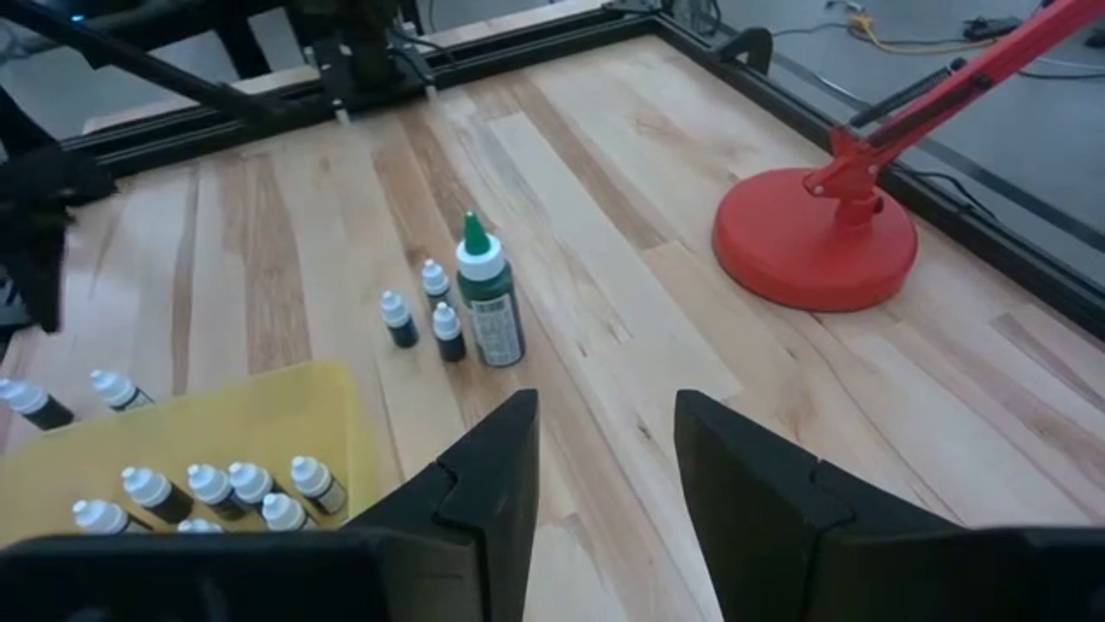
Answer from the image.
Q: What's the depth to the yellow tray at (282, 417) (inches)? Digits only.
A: 13.2
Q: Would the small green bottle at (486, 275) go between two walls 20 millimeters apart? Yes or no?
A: No
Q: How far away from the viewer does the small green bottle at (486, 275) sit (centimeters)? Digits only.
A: 33.3
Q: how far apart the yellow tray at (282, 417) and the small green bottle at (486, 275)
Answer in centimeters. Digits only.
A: 15.0
